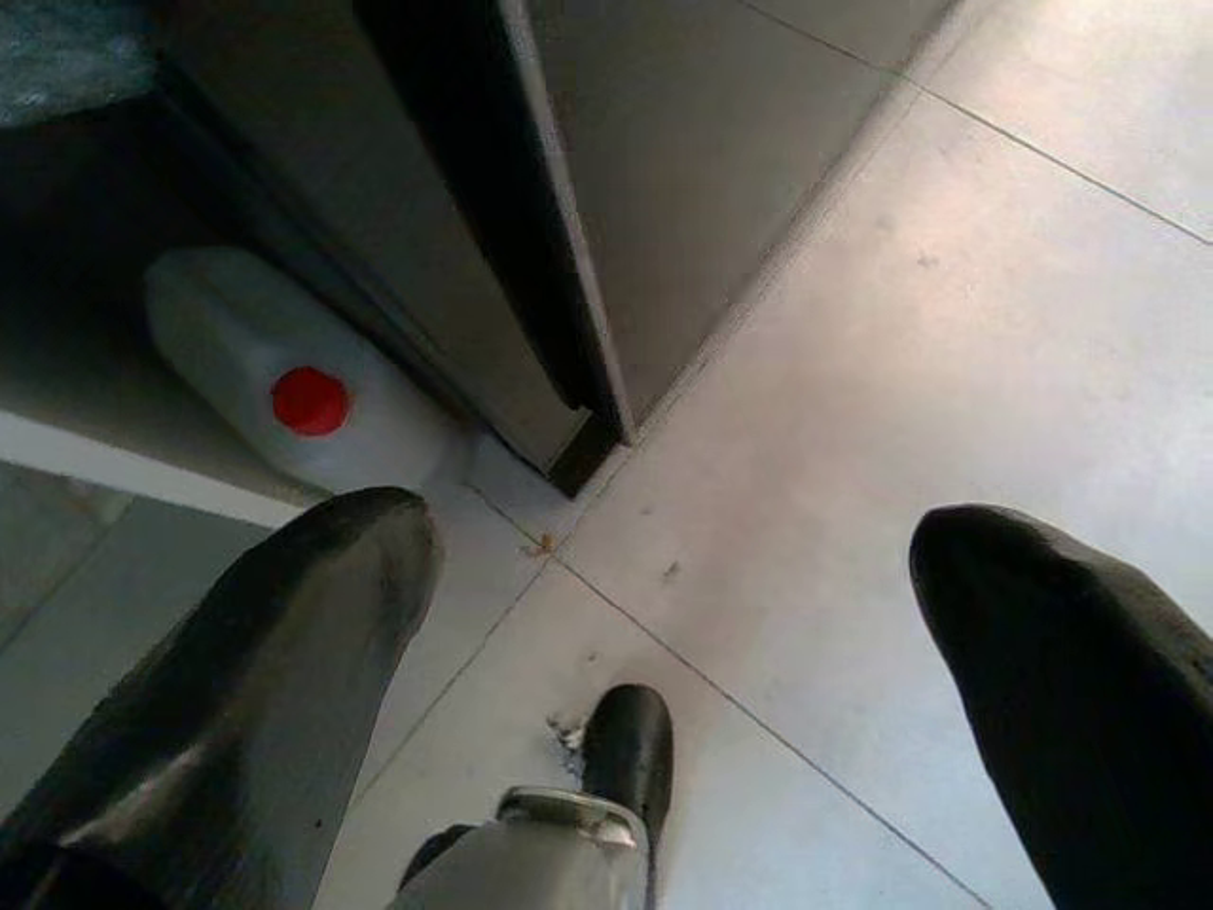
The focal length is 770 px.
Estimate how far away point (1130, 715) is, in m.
0.065
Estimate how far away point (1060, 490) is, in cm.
63.9
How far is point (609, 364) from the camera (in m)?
0.483
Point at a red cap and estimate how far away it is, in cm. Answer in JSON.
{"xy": [311, 389], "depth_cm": 48.6}
